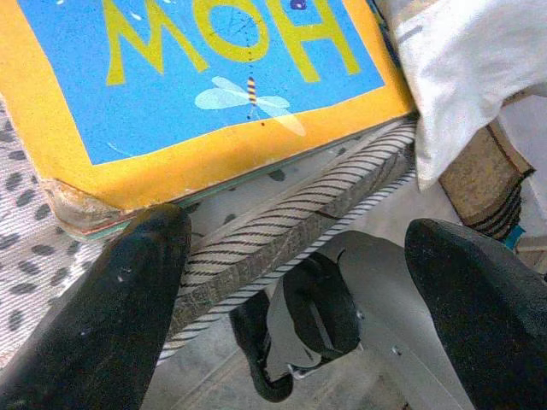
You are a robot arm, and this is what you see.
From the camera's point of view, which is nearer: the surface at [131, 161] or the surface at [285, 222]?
the surface at [131, 161]
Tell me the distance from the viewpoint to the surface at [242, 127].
around 4.8 in
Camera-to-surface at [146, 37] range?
around 4.4 in
